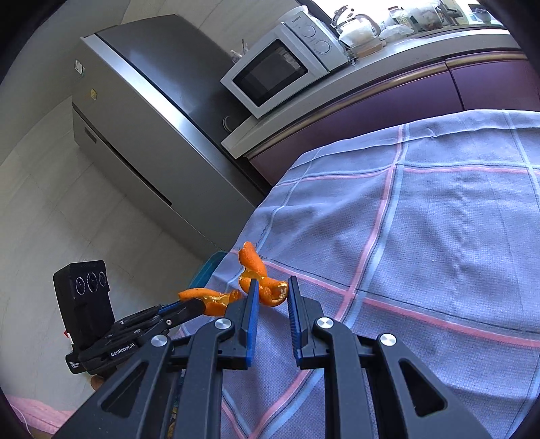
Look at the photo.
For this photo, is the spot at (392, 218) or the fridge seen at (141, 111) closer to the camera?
Looks like the spot at (392, 218).
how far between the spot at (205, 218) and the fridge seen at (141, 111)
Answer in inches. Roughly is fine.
About 24 inches apart.
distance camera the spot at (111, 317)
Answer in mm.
I'd estimate 179 millimeters.
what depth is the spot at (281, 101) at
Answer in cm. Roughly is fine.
Close to 68 centimeters.
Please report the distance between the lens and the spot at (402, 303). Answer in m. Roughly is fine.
It's roughly 0.12 meters from the lens.
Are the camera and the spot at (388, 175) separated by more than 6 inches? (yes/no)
Yes
